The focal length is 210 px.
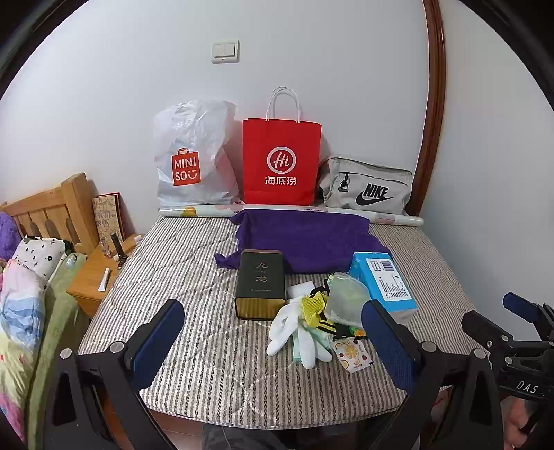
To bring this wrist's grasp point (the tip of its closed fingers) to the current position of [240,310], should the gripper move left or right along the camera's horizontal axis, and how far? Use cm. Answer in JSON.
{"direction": "left", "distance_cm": 5.4}

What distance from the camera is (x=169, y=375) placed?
246 millimetres

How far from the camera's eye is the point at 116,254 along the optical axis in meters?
0.677

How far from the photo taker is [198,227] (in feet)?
1.878

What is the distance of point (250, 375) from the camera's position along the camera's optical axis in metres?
0.266

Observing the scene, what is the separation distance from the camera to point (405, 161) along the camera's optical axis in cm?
72.0

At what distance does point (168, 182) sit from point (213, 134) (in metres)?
0.191

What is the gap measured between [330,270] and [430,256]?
0.369 metres

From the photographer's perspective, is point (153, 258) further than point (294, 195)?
No

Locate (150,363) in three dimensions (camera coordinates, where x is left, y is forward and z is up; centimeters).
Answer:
(5.0, 6.5, -5.0)

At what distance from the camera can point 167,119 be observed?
0.484m

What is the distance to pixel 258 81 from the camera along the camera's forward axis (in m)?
0.543

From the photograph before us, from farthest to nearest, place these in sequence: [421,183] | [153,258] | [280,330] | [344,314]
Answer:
[421,183] → [153,258] → [280,330] → [344,314]

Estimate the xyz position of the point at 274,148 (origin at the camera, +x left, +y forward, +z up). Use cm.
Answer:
(-0.3, 57.6, 26.5)

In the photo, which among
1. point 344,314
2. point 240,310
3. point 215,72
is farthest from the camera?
point 215,72

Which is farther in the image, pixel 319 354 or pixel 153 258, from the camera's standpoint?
pixel 153 258

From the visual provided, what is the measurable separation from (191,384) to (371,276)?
358 millimetres

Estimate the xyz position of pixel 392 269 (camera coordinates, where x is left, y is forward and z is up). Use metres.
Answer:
(-0.242, 0.382, -0.059)

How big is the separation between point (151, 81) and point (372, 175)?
32.79 inches

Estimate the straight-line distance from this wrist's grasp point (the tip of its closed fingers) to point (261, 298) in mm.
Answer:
192

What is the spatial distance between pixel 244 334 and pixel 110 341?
0.834 feet

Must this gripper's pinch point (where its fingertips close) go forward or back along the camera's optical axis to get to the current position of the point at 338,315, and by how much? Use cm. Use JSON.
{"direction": "forward", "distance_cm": 14.1}

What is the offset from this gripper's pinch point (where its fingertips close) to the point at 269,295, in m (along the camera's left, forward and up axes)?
(0.006, 0.188, -0.050)

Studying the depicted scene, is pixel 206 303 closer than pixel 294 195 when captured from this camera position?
Yes

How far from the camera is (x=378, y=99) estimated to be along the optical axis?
1.893 feet

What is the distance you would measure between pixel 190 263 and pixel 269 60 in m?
0.655

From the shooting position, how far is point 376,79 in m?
0.531
